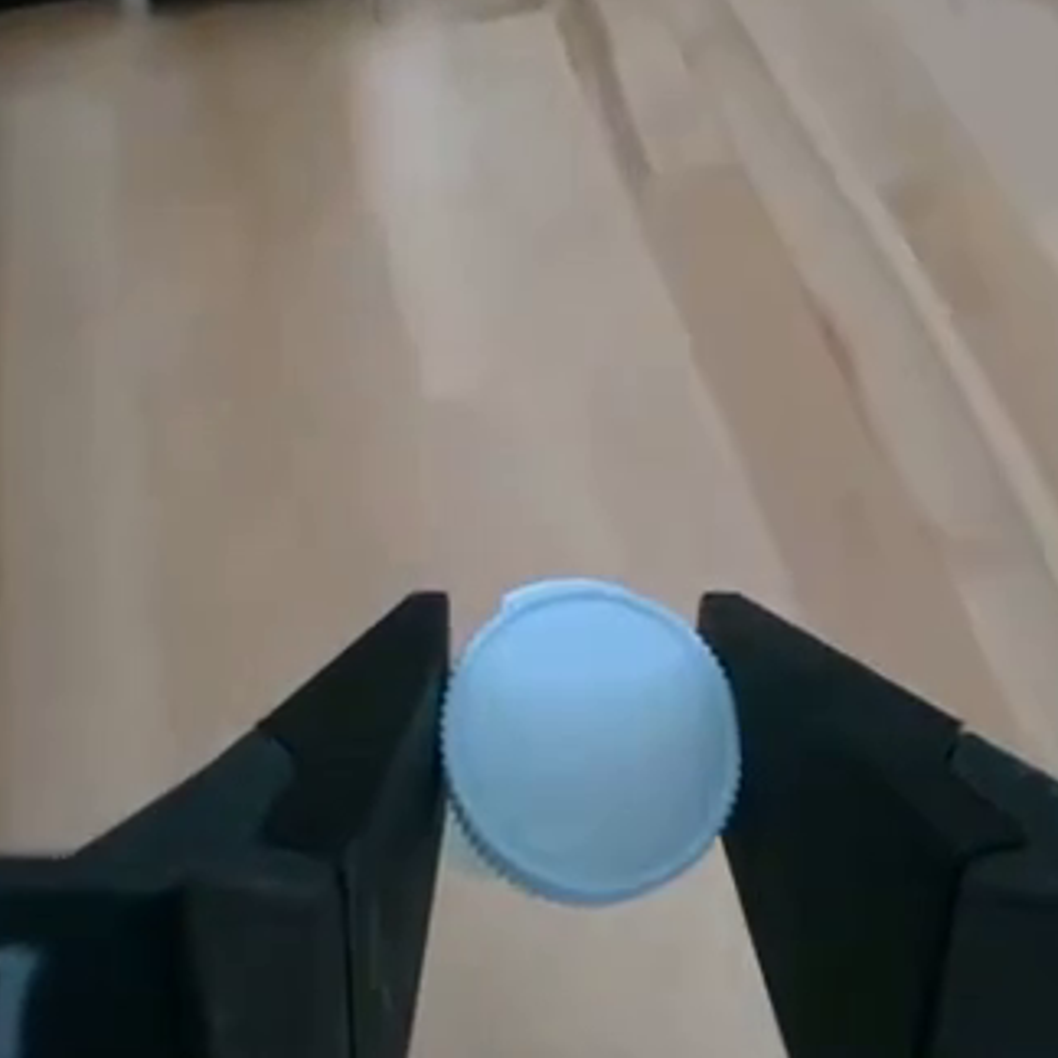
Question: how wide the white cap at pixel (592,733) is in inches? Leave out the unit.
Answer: 1.0

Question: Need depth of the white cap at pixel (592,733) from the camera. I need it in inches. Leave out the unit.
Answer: 3.5

